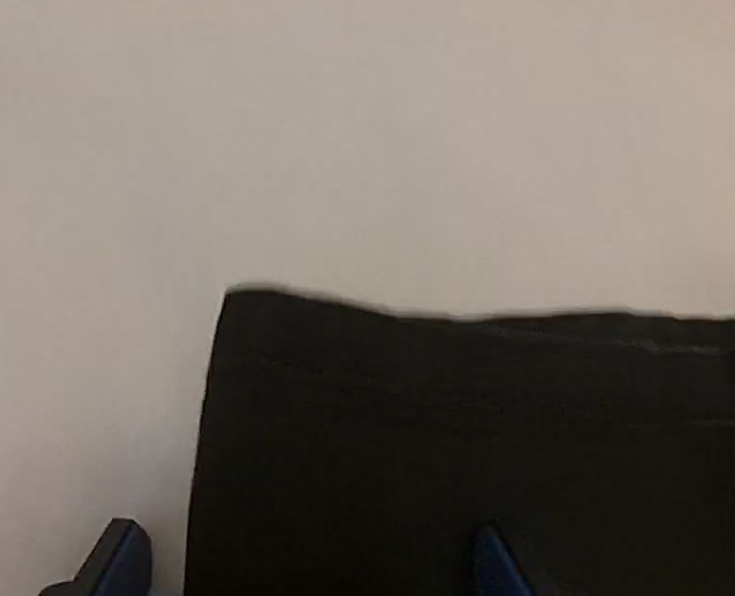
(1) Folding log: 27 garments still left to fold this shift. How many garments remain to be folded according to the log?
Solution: There are 27 garments left to fold.
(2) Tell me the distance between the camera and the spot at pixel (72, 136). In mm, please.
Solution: 155 millimeters.
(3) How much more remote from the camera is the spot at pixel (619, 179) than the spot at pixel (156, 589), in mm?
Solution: 64 millimeters.
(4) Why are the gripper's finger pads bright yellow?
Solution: They aren't yellow; they're blue.
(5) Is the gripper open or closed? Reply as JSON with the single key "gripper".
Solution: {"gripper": "open"}
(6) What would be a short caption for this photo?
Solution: Dark fabric on a pale surface
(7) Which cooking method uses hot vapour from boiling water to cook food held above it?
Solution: Steaming
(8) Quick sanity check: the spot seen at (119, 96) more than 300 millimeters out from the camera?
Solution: Nope.
